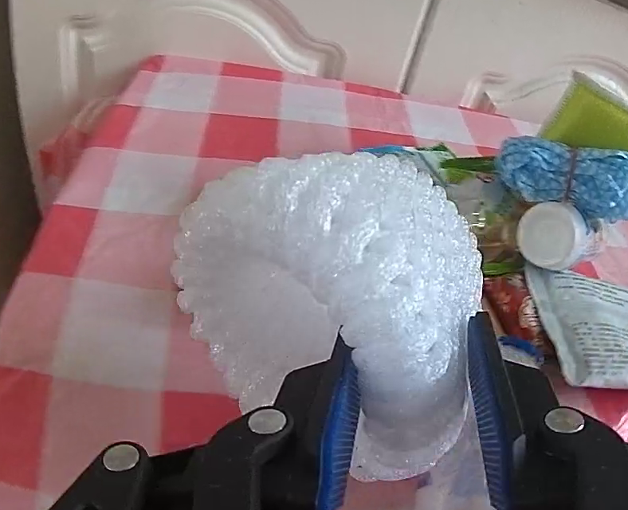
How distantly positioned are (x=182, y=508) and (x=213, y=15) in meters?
0.403

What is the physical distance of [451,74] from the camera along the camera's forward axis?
0.433 m

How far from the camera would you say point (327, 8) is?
1.266 feet

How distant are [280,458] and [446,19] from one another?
415 mm

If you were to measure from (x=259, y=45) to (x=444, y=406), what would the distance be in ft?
1.240

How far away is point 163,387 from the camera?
0.216m

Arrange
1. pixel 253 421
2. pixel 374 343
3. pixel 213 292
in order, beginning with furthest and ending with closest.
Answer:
pixel 213 292
pixel 374 343
pixel 253 421

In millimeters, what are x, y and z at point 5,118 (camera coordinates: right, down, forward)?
(-426, -162, 547)

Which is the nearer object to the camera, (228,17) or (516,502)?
(516,502)

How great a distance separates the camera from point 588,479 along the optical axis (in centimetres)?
6.1

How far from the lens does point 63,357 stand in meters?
0.214

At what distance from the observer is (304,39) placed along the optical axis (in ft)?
1.340

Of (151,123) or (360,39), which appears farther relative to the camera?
(360,39)

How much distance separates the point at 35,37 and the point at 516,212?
1.480 ft

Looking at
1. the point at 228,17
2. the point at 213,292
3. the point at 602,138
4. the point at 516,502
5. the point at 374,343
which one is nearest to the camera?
the point at 516,502

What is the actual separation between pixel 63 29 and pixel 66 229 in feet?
0.794

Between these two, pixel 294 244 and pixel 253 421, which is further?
pixel 294 244

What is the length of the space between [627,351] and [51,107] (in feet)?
1.760

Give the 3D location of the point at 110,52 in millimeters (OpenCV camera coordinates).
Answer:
(-201, -180, 406)

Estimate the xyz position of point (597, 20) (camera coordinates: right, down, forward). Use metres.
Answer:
(0.269, -0.230, 0.379)

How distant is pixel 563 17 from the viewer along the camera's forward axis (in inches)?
15.05

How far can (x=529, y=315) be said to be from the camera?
0.246 m

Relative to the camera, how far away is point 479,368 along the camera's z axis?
101 millimetres
